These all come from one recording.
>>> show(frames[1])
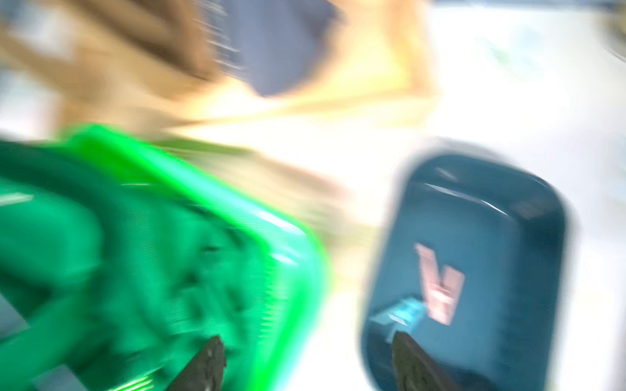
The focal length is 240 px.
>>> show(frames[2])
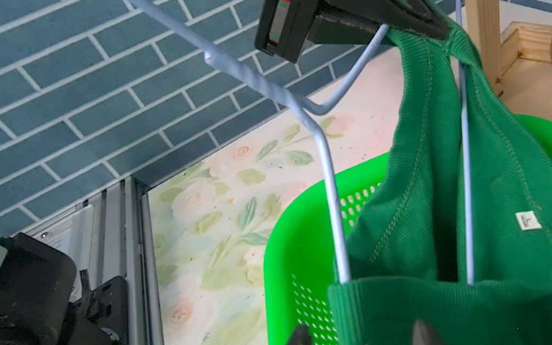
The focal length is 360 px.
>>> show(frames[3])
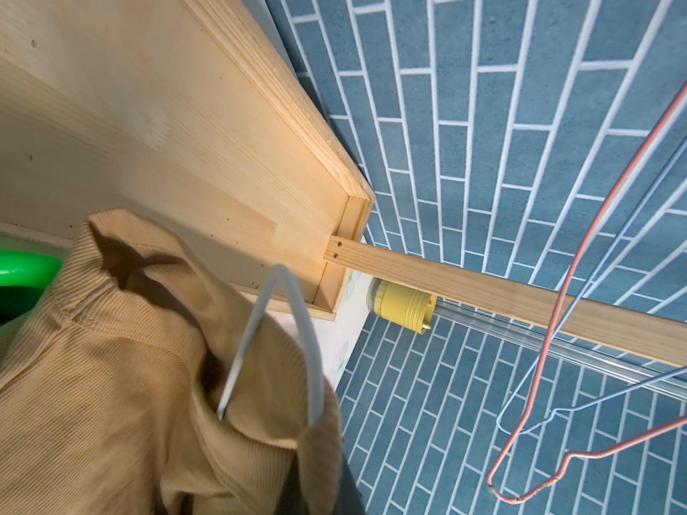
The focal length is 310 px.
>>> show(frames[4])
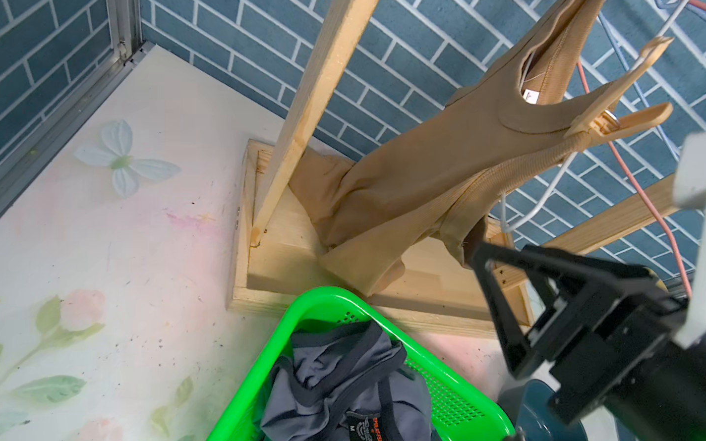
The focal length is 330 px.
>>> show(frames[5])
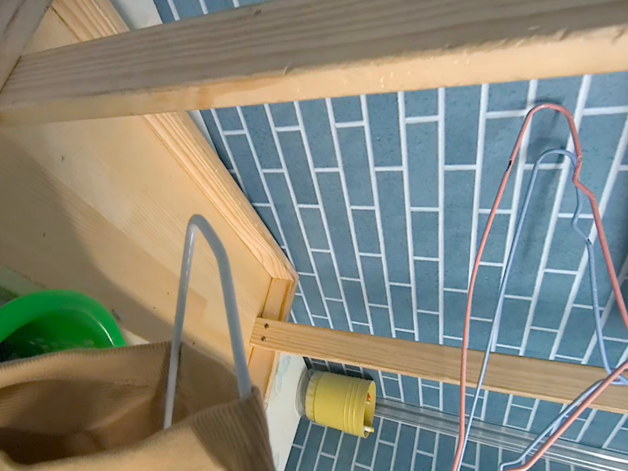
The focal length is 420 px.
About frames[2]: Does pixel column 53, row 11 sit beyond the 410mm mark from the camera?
Yep
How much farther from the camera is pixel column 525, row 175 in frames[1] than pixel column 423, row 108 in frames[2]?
68mm
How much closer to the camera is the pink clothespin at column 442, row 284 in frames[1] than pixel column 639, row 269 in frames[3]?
173mm
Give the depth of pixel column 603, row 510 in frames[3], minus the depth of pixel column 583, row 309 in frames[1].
353mm
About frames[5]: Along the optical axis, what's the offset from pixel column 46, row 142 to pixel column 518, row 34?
Approximately -191mm
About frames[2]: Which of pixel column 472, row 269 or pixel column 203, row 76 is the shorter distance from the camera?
Pixel column 472, row 269
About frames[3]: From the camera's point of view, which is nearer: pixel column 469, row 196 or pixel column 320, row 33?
Pixel column 320, row 33
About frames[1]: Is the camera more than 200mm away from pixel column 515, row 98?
Yep
